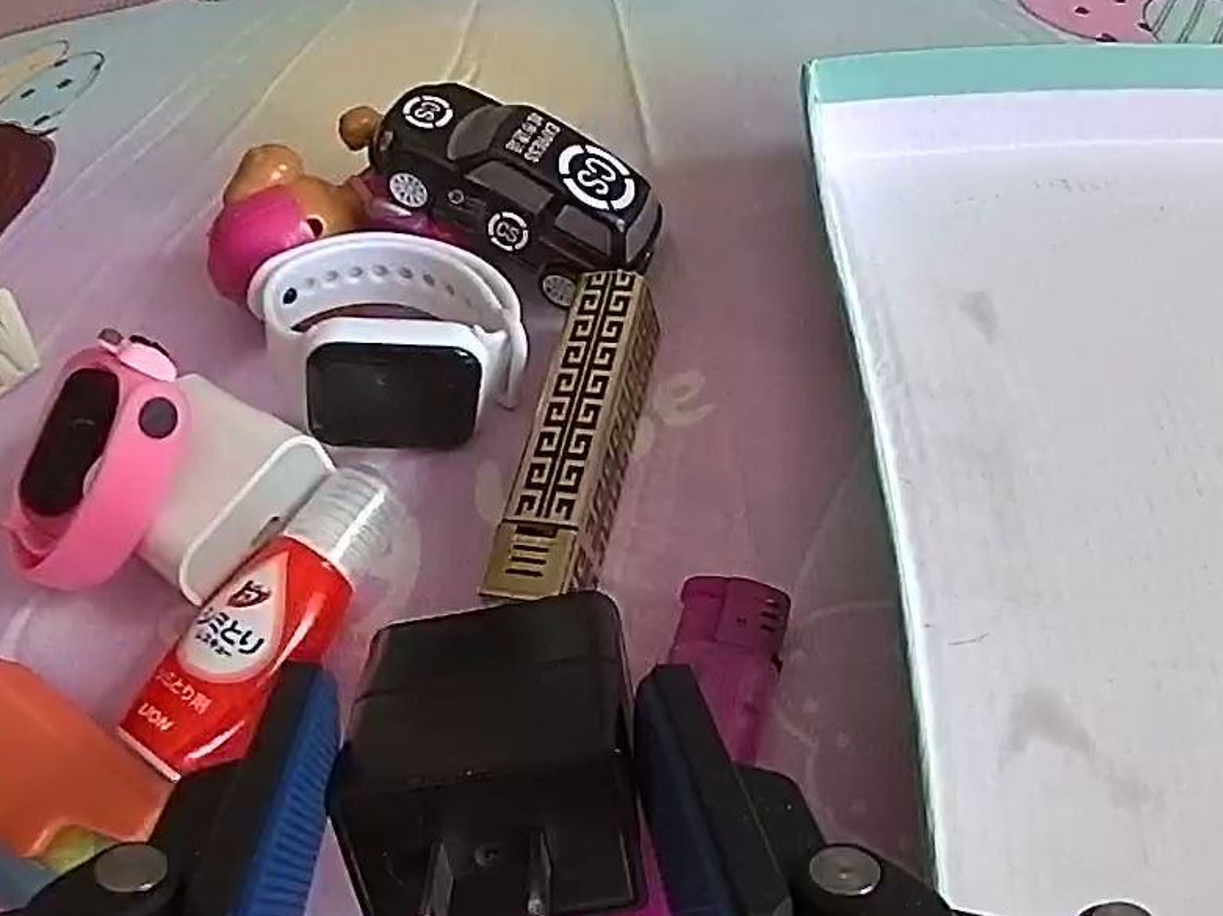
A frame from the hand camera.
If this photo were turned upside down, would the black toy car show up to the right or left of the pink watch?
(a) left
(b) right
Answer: (a)
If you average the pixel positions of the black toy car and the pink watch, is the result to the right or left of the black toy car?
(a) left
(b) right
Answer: (a)
